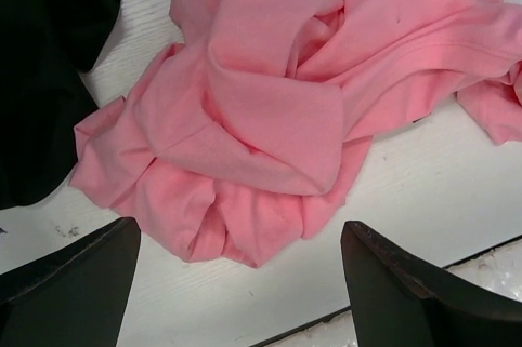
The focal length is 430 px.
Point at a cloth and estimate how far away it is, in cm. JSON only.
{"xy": [234, 146], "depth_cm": 24.4}
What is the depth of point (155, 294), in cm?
32.7
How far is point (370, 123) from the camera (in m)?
0.297
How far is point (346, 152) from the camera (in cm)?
31.6
